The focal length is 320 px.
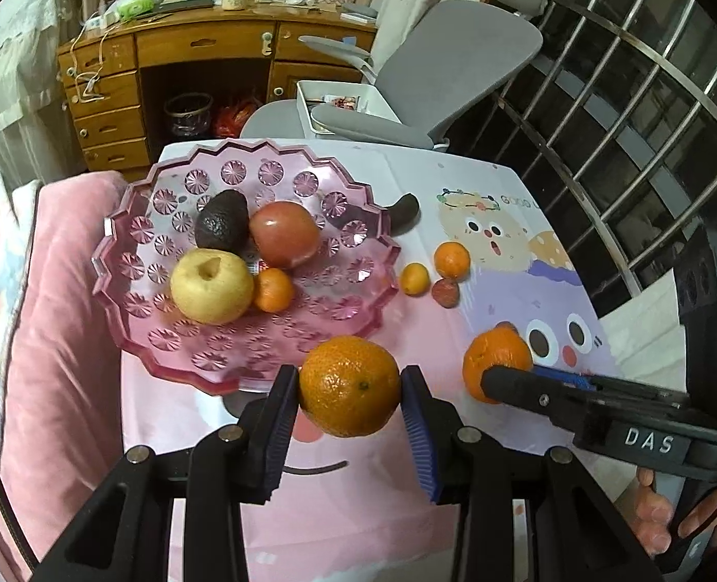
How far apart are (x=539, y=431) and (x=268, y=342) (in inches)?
12.69

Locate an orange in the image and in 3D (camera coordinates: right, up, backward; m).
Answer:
(350, 392), at (-0.003, -0.035, -0.105)

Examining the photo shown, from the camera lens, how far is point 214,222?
268 mm

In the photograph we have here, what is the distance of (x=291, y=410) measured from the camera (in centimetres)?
10.1

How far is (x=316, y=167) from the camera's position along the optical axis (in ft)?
1.093

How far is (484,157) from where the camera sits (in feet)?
2.787

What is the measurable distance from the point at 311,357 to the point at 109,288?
8.12 inches

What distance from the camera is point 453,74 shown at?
57.4 cm

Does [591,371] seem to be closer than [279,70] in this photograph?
Yes

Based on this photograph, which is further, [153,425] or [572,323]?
[572,323]

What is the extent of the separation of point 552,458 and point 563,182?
2.432 ft

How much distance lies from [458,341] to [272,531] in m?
0.269

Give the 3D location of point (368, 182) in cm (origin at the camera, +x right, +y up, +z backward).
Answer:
(1.5, 15.6, -43.6)

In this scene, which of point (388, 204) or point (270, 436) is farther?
point (388, 204)

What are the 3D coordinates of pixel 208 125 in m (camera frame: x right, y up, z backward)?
(-0.696, 0.782, -1.218)

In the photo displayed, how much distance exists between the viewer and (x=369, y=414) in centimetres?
10.6

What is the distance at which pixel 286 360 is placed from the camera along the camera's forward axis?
0.759ft

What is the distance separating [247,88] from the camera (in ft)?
4.004
